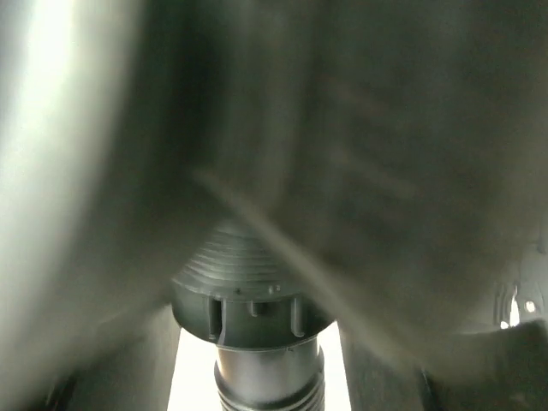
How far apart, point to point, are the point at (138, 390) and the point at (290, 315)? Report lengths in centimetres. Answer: About 4.6 cm.
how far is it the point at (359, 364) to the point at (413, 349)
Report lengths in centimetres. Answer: 4.3 cm
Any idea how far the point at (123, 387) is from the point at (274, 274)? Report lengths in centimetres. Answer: I get 4.7 cm.
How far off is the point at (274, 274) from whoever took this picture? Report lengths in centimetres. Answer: Roughly 9.7 cm.
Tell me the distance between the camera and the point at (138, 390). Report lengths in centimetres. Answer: It's about 9.0 cm away.
